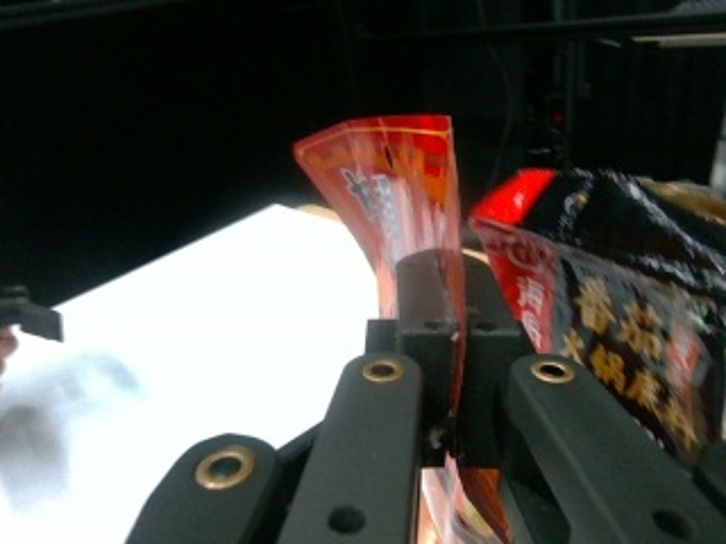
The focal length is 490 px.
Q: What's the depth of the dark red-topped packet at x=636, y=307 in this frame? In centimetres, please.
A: 15.8 cm
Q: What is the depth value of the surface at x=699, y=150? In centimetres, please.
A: 186.1 cm
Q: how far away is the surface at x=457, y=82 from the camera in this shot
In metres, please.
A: 1.527 m
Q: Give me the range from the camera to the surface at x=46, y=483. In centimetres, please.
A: 39.7 cm
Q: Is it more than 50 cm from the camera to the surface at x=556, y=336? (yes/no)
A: no
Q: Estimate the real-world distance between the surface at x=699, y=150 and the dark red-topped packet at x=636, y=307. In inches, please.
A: 85.1 in
